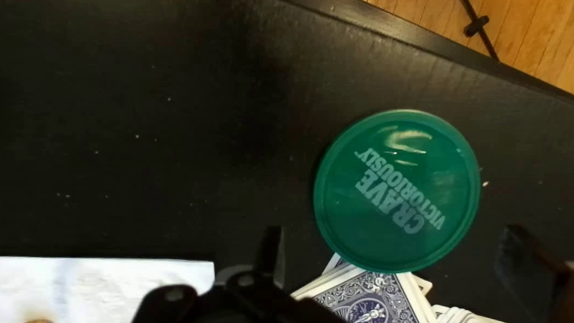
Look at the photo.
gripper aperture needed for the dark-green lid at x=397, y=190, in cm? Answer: 8.8
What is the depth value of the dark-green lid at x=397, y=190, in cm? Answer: 20.6
